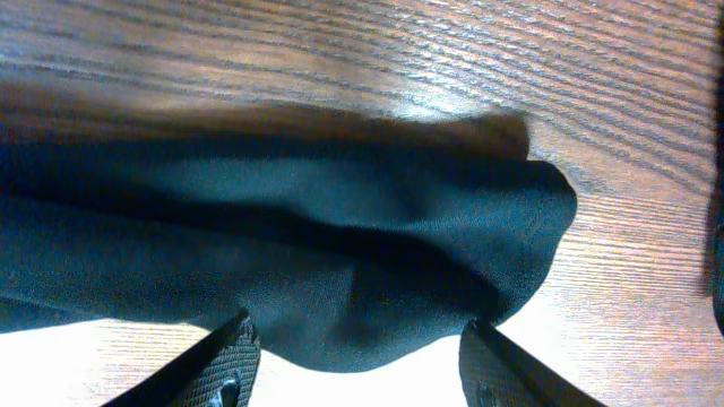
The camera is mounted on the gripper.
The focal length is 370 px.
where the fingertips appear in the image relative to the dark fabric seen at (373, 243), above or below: Below
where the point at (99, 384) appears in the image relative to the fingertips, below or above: Below
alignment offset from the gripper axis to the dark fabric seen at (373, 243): Right by 0.5 centimeters; up by 1.3 centimeters
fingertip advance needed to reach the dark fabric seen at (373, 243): 2.5 centimeters
